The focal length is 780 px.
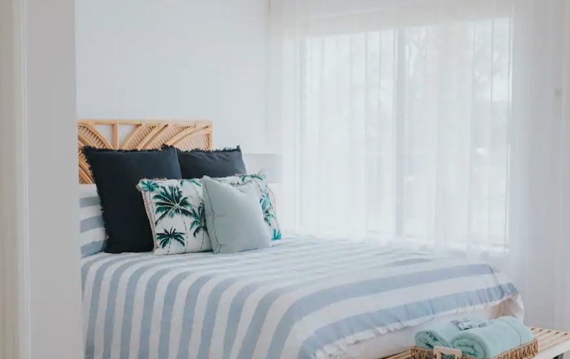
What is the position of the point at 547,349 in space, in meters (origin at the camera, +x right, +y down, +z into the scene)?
(1.12, 0.73, 3.35)

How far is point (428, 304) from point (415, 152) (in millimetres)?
1743

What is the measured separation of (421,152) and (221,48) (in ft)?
5.18

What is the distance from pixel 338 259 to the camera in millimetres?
3757

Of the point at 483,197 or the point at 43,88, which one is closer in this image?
the point at 43,88

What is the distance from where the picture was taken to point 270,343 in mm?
2832

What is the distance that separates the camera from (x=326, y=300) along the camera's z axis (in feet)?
9.81

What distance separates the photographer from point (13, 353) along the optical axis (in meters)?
2.00

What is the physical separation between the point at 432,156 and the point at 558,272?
1.04 meters

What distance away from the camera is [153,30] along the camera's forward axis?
4989 mm

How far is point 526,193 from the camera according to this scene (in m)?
4.42

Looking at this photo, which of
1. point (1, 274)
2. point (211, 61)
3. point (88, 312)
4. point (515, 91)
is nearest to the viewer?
point (1, 274)

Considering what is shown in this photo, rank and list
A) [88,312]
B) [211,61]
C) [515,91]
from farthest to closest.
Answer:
[211,61], [515,91], [88,312]

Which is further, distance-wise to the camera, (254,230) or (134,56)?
(134,56)

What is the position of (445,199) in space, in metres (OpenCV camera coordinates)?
(0.98, 0.12, 4.77)

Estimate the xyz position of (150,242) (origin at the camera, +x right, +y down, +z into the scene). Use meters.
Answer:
(-0.69, 0.32, 4.01)

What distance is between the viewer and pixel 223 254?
3.88 metres

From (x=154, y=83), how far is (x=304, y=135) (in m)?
1.16

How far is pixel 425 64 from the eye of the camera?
4.88 m

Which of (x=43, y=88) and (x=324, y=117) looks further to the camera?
(x=324, y=117)

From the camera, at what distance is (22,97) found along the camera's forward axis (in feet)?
6.57

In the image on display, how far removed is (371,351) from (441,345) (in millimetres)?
275

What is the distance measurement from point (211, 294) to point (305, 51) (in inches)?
112
